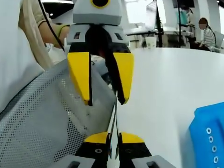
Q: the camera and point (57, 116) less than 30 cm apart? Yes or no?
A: yes
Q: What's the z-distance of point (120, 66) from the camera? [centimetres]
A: Close to 8.8 cm.
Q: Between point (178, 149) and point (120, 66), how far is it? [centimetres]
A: Close to 18.4 cm.
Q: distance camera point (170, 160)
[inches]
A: 4.4 in.
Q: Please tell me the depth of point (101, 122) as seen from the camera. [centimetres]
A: Looks like 22.3 cm.
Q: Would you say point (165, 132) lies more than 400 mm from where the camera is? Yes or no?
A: no
